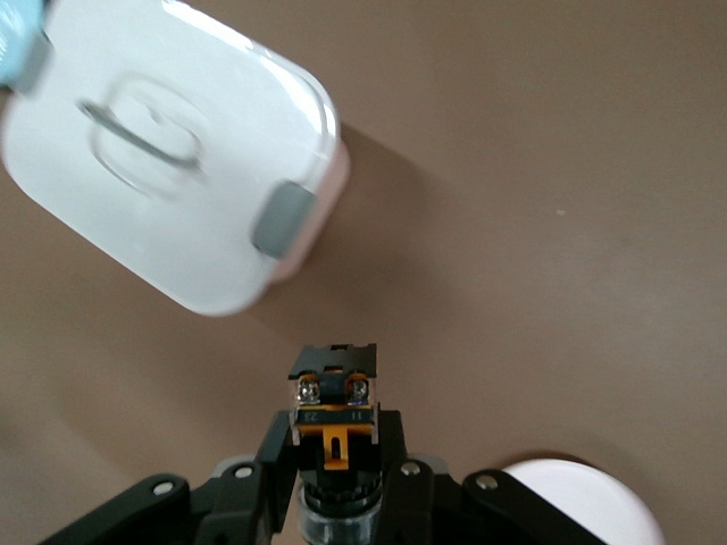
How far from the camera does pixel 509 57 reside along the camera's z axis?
47.2cm

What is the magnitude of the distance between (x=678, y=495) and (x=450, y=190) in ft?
1.29

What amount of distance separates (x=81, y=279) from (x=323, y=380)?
62.2 cm

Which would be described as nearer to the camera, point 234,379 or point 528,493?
point 528,493

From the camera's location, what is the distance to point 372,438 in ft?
0.45

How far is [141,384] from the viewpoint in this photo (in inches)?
23.74

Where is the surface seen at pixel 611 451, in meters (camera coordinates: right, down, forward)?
(0.259, 0.187, 0.459)

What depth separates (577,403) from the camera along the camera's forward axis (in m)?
0.47

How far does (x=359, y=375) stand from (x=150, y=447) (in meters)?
0.58

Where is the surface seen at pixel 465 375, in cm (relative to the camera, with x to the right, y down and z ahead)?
(11.1, 11.4, 49.4)

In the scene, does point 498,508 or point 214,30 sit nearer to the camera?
point 498,508

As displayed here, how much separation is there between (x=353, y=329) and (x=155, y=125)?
0.30 m

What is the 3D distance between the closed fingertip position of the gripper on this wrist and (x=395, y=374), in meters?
0.36

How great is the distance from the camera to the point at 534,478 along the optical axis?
0.47 m

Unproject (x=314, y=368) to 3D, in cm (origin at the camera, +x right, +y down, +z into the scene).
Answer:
(-1.7, 3.1, 14.5)

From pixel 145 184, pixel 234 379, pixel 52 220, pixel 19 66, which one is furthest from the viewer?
pixel 52 220

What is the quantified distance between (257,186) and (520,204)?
278mm

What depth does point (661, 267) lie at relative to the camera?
1.451 ft

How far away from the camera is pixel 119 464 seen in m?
0.62

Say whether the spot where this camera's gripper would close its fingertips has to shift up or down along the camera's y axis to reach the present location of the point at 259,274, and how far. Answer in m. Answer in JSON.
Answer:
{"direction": "up", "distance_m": 0.060}

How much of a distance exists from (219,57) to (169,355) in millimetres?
390

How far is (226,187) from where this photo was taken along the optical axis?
387 millimetres

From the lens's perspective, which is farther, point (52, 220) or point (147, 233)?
point (52, 220)

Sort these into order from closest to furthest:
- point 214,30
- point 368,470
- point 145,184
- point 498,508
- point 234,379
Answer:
point 498,508 → point 368,470 → point 214,30 → point 145,184 → point 234,379

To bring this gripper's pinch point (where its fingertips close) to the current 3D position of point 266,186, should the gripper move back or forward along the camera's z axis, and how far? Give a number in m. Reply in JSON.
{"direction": "forward", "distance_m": 0.213}

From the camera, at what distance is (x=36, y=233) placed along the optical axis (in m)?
0.64

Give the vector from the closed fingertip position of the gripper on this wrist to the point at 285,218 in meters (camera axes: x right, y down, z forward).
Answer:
(-0.057, -0.107, 0.207)
